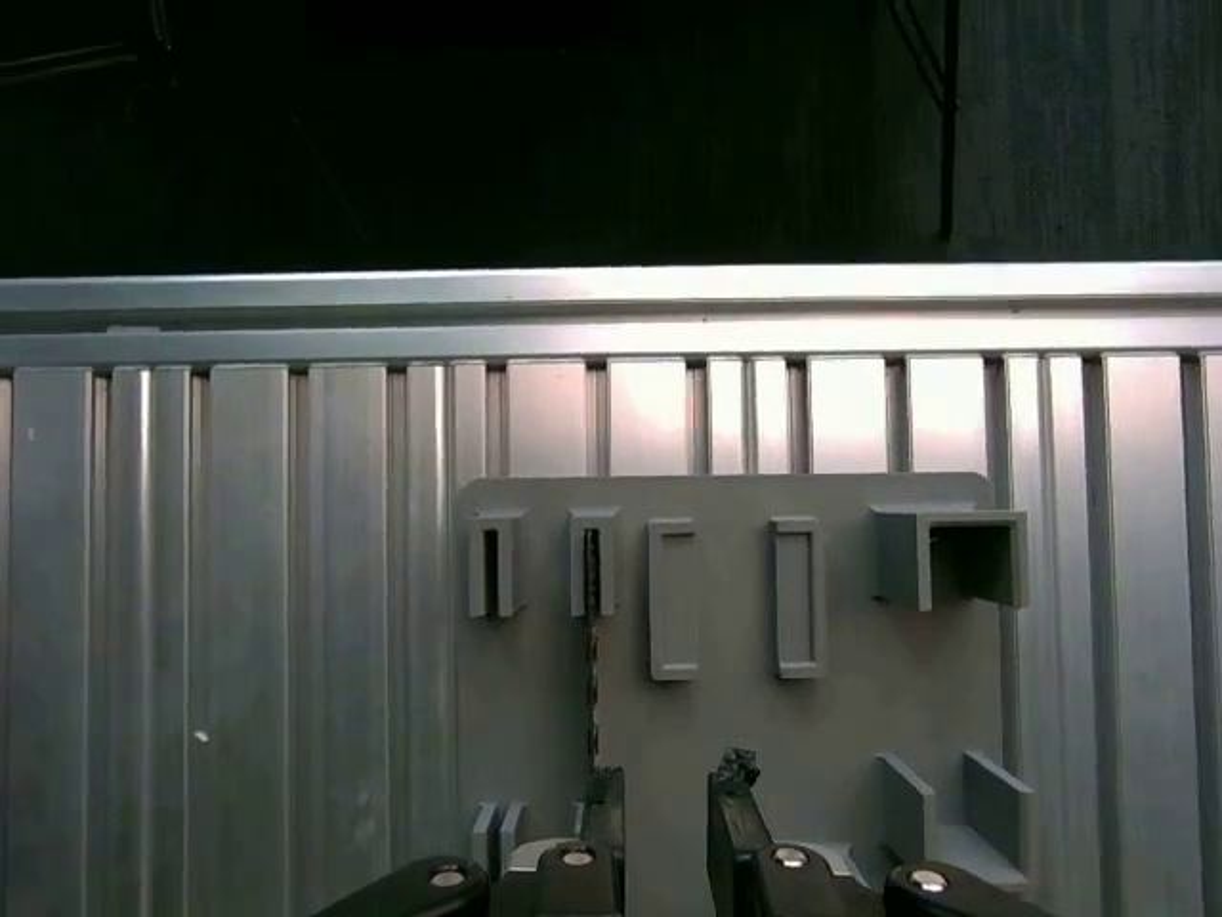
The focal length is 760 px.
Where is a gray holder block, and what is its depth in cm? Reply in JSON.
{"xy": [948, 553], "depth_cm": 29.3}
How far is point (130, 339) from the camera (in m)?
0.299
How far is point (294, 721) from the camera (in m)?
0.296
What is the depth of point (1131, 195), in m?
1.098
